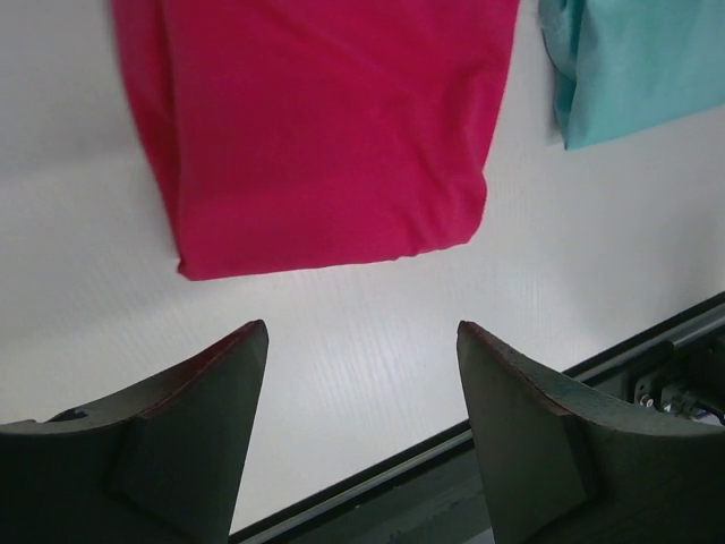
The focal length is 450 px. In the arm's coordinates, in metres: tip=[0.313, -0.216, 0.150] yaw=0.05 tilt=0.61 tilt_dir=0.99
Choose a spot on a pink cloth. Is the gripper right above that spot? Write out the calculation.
Pink cloth: at (315, 133)
Where the gripper would land: (295, 249)
Offset right in the picture ≈ 0.012 m
Offset up in the picture ≈ 0.056 m
Picture right, in the arm's axes = (cos(yaw), sin(yaw)) = (cos(0.05), sin(0.05)) = (0.999, 0.050)
Picture up, in the arm's axes = (-sin(yaw), cos(yaw)) = (-0.050, 0.999)
Move = offset right · picture right + offset up · picture up = 0.012 · (0.999, 0.050) + 0.056 · (-0.050, 0.999) = (0.009, 0.057) m
Goal = tip + move = (0.313, -0.216) + (0.009, 0.057) = (0.322, -0.159) m
Length of the move = √(0.009² + 0.057²) = 0.058 m
Lined up (within 0.02 m)? 0.058 ≥ 0.02, so no
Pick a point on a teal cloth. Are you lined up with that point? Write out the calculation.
Teal cloth: at (640, 62)
Where the gripper would land: (295, 249)
Offset right in the picture ≈ 0.223 m
Offset up in the picture ≈ 0.091 m
Picture right, in the arm's axes = (cos(yaw), sin(yaw)) = (cos(0.05), sin(0.05)) = (0.999, 0.050)
Picture up, in the arm's axes = (-sin(yaw), cos(yaw)) = (-0.050, 0.999)
Move = offset right · picture right + offset up · picture up = 0.223 · (0.999, 0.050) + 0.091 · (-0.050, 0.999) = (0.218, 0.102) m
Goal = tip + move = (0.313, -0.216) + (0.218, 0.102) = (0.531, -0.114) m
Length of the move = √(0.218² + 0.102²) = 0.241 m
Lined up (within 0.02 m)? 0.241 ≥ 0.02, so no
